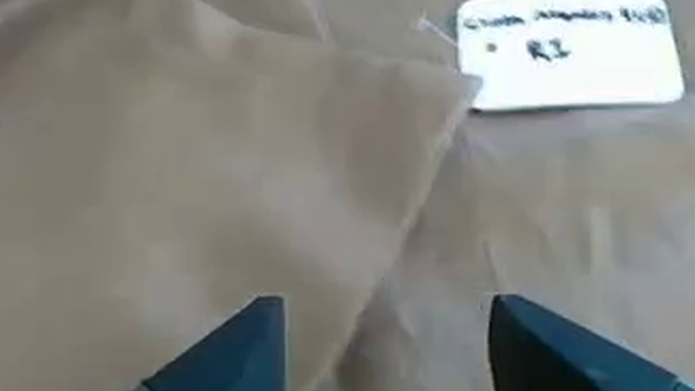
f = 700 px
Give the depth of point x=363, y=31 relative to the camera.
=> Looks like 0.189 metres.
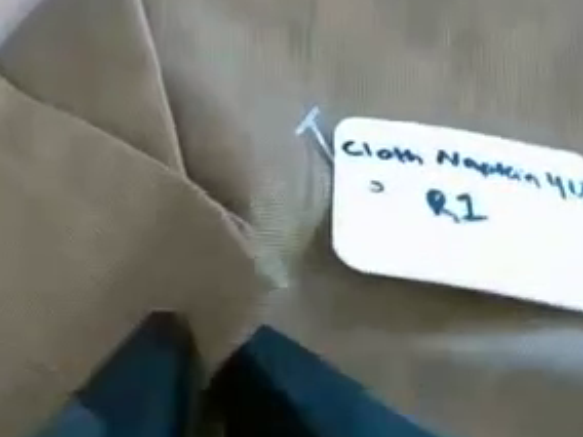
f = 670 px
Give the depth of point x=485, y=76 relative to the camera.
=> Looks like 0.138 metres.
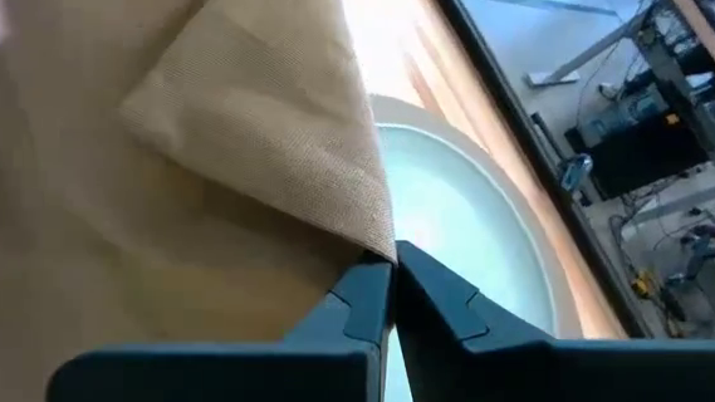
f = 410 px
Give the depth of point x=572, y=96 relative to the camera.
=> Looks like 2.641 metres.
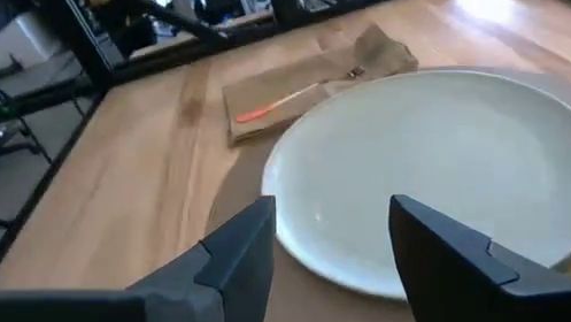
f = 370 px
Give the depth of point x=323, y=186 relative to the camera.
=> Looks like 0.326 metres.
